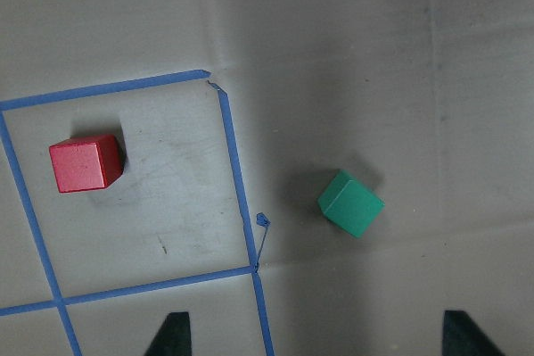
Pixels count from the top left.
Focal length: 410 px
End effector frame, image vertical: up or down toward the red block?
up
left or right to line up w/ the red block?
left
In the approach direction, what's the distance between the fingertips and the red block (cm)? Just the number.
25.4
